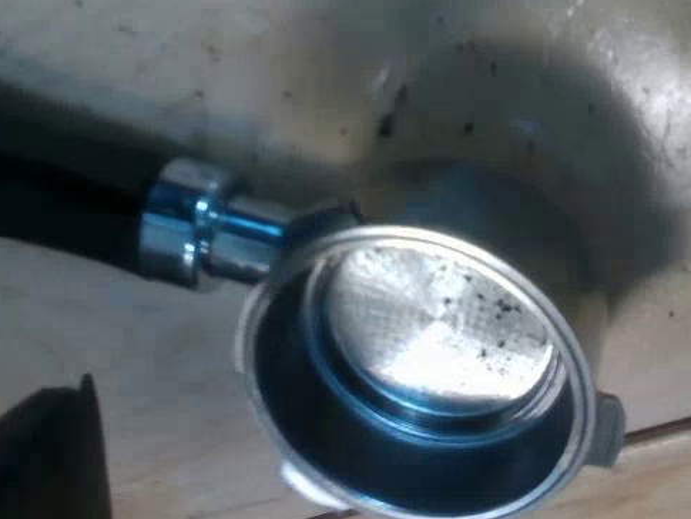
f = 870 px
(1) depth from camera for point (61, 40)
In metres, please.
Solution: About 0.185m.
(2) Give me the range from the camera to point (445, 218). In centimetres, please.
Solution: Somewhere near 12.8cm.
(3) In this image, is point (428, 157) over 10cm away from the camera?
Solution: yes
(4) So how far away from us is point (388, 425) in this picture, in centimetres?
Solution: Around 16.2cm.
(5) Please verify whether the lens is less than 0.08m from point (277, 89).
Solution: no
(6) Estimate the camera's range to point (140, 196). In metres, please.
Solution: Somewhere near 0.170m.
